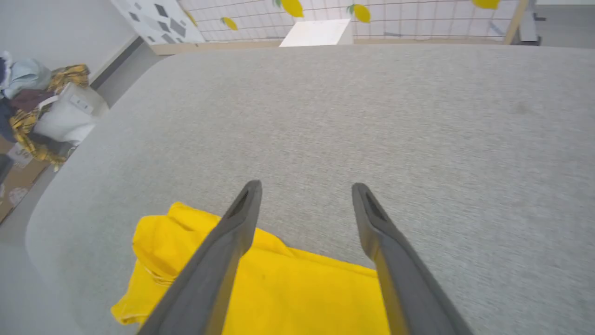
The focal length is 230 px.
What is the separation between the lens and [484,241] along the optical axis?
163mm

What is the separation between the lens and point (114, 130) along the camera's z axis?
42.9cm

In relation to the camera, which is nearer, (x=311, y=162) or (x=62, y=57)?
(x=311, y=162)

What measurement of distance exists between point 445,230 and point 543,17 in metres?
0.99

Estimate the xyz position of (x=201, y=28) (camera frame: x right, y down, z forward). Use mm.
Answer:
(-462, -669, 1090)

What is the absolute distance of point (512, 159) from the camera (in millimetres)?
186

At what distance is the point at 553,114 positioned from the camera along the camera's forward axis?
19.6 centimetres

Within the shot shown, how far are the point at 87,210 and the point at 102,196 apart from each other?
0.03 metres

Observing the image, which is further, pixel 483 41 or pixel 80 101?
pixel 80 101

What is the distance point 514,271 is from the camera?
15.0 cm

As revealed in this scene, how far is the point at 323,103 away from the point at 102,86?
1952 mm

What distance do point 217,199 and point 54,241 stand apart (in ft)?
1.02

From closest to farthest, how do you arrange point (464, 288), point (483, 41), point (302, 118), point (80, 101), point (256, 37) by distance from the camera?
1. point (464, 288)
2. point (302, 118)
3. point (483, 41)
4. point (256, 37)
5. point (80, 101)

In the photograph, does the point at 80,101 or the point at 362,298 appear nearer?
the point at 362,298

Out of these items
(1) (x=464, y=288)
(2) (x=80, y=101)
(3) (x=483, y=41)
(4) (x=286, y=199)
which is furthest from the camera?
(2) (x=80, y=101)

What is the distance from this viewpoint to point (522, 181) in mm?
175

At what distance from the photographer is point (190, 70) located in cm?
45.4

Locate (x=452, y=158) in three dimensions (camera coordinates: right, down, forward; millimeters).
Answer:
(136, -8, 200)

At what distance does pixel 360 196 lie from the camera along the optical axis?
0.10 m

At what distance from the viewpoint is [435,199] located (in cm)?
18.7

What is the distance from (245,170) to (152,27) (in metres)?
1.44

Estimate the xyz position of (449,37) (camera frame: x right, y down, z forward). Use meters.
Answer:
(0.458, -0.393, 0.681)

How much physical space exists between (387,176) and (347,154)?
45 millimetres
